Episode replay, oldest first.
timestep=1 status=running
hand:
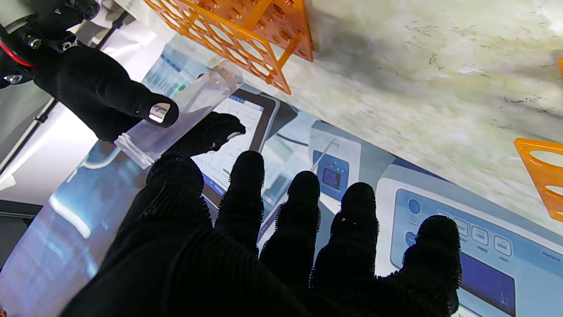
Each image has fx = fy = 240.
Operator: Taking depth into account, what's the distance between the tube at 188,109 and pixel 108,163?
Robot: 94.8 centimeters
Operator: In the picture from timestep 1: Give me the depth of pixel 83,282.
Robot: 81.1 centimeters
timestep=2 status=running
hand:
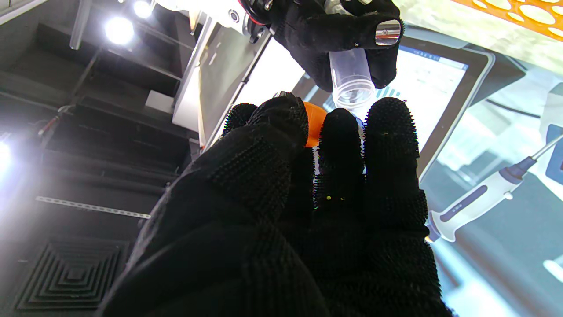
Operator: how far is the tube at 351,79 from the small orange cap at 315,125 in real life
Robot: 7.3 centimeters
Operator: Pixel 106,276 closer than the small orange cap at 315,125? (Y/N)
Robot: N
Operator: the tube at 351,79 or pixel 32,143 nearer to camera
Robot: the tube at 351,79
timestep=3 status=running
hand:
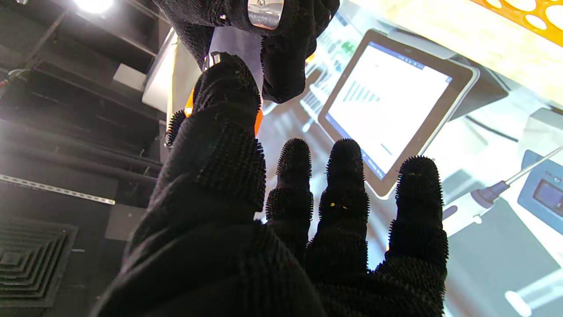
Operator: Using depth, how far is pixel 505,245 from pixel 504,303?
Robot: 10.3 centimeters
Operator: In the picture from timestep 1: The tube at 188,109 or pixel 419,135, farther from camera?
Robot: pixel 419,135
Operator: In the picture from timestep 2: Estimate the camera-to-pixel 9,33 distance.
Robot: 306.1 centimeters
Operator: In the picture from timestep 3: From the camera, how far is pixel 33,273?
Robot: 152.5 centimeters
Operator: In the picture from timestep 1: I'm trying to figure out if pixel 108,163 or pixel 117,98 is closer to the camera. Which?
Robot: pixel 117,98
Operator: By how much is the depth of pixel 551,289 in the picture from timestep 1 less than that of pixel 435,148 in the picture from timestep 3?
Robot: 17.2 centimeters
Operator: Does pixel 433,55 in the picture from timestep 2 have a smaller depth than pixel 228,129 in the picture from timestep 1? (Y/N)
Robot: N
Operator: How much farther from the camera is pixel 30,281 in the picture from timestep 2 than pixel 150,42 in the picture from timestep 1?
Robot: 33.5 centimeters
